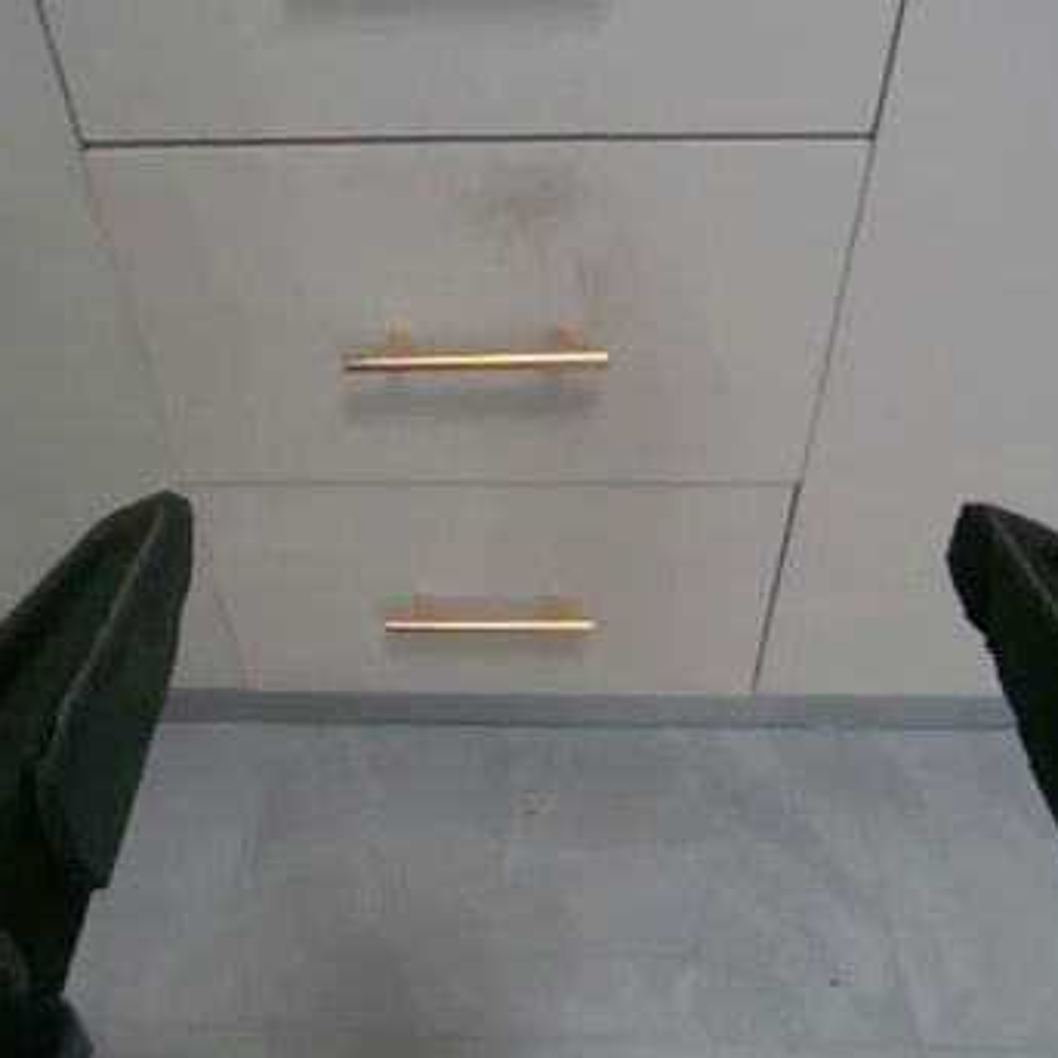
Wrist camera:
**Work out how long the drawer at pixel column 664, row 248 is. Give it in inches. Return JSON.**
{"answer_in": 15.9}

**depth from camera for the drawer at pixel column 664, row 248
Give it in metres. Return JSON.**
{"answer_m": 0.555}

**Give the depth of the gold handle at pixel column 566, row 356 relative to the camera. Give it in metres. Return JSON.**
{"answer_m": 0.585}

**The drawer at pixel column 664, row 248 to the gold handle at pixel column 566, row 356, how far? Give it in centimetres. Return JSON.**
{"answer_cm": 8.1}

